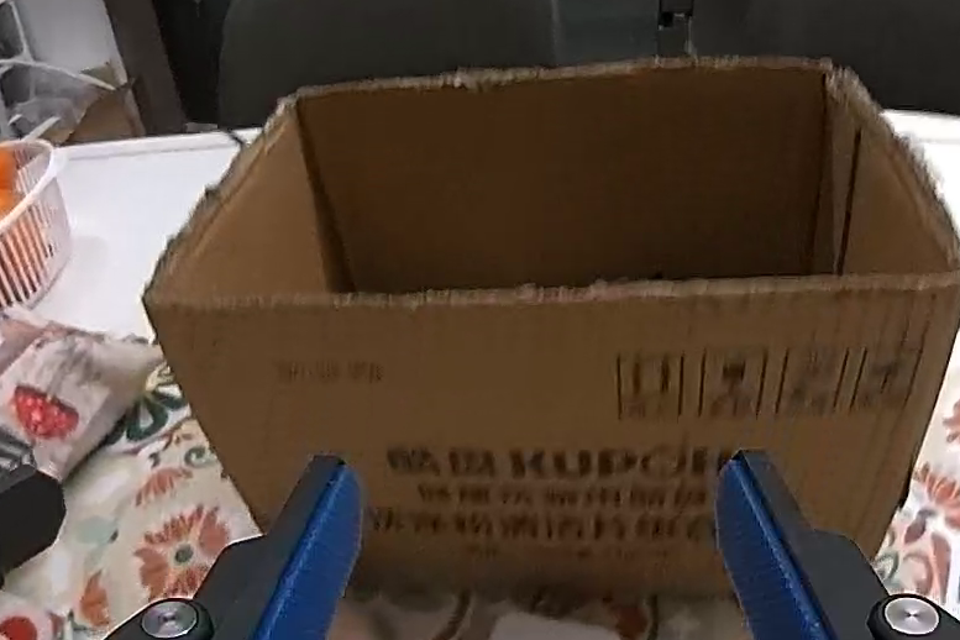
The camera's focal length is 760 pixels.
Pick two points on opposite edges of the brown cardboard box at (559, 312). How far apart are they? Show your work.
Actual size ≈ 19.3 cm
Edges: (559, 71), (559, 583)
Size in pixels = 583 − 71 = 512 px
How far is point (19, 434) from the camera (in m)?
0.303
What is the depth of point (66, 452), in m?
0.320
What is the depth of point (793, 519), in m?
0.095
